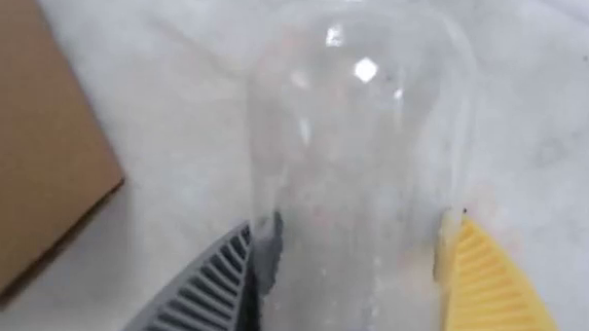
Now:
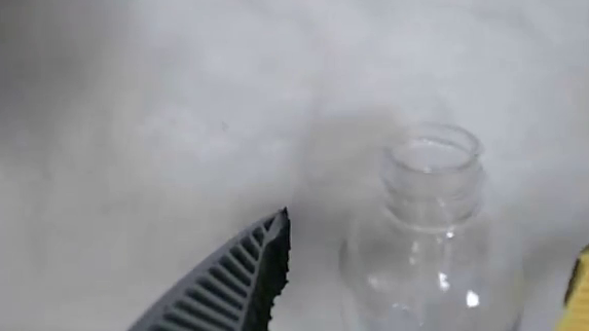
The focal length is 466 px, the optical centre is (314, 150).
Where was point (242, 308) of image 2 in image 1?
on the gripper
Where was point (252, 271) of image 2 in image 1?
on the gripper
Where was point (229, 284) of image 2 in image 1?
on the gripper
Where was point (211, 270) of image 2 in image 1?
on the gripper
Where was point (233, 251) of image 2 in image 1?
on the gripper
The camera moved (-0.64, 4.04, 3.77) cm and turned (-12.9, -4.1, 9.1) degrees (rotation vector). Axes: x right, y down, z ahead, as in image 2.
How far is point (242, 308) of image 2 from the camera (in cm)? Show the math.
Match in image 1: it moves with the camera, so can't triangulate
Estimated depth ≈ 9.3 cm
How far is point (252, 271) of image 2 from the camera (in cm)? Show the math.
Match in image 1: it moves with the camera, so can't triangulate
Estimated depth ≈ 10.3 cm
